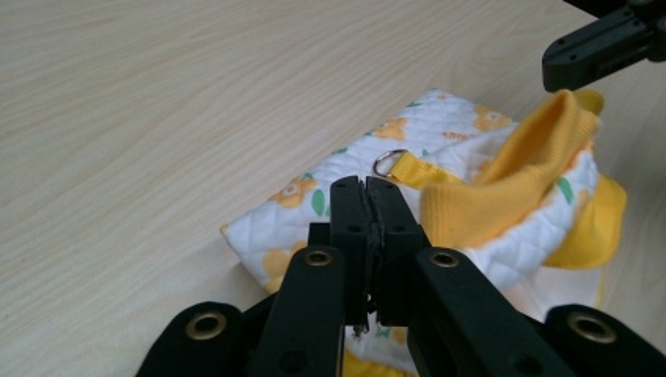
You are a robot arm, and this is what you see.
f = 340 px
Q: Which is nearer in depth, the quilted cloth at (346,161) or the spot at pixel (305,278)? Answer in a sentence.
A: I'd say the spot at pixel (305,278).
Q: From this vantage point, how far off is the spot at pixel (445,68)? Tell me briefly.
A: Looks like 31.2 centimetres.
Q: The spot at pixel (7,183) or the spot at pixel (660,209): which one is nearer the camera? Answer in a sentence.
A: The closer one is the spot at pixel (7,183).
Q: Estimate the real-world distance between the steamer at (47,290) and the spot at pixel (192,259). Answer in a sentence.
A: No steamer in view, so I can't say.
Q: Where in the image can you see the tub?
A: I don't see any tub in this image.
